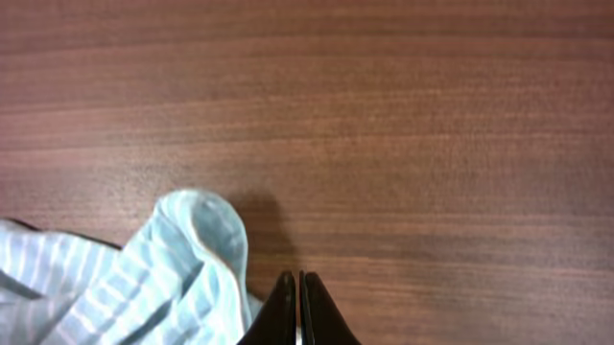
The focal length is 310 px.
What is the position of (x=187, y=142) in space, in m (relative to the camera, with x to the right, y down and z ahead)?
(-0.072, -0.018, 0.191)

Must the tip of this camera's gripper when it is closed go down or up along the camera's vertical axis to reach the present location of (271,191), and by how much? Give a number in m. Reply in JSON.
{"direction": "up", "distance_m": 0.023}

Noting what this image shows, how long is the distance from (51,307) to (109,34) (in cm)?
17.6

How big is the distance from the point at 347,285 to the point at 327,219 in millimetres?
37

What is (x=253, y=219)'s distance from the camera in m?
0.179

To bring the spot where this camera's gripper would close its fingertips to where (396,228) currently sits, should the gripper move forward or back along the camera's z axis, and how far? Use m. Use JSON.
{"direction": "forward", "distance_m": 0.074}

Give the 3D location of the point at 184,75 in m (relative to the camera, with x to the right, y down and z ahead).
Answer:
(-0.076, -0.062, 0.198)

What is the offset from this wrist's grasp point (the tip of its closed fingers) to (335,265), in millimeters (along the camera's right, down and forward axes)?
(17, 17, 75)

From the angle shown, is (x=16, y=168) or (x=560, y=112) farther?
(x=16, y=168)

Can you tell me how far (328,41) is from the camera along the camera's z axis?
19.0cm

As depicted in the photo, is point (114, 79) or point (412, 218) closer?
point (412, 218)

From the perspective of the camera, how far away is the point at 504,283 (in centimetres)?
15.9

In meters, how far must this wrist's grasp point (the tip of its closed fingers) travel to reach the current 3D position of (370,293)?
0.085

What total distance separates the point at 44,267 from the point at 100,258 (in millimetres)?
39

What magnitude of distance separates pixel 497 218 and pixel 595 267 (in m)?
0.051

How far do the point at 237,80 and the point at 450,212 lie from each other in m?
0.146

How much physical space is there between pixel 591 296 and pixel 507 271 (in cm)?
4.0

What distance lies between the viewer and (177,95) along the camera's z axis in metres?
0.197

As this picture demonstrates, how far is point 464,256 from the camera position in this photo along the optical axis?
0.535 feet

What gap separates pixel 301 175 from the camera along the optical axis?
18.0 cm

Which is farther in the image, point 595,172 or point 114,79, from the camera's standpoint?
point 114,79

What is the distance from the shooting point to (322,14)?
0.193 m

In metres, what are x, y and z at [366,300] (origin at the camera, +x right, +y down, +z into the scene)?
(0.033, 0.069, 0.166)

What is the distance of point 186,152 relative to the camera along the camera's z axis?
0.190 metres

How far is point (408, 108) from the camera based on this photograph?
17.8 centimetres
